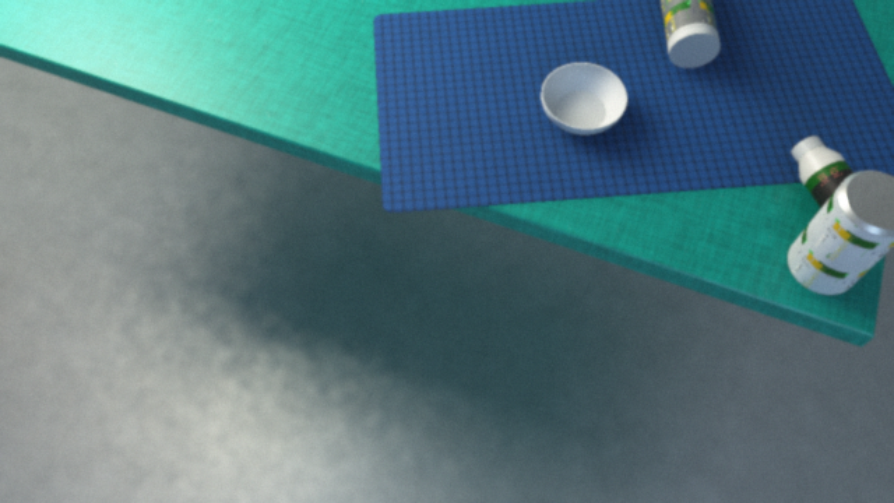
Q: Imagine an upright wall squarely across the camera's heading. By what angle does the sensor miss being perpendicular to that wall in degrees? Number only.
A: 29
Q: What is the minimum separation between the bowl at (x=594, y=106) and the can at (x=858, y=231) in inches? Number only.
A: 8.4
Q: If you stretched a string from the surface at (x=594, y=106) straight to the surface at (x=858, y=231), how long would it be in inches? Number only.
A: 12.1
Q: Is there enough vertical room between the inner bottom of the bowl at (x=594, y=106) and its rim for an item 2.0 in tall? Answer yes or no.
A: No.
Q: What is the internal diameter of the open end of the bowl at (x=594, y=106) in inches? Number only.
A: 3.5
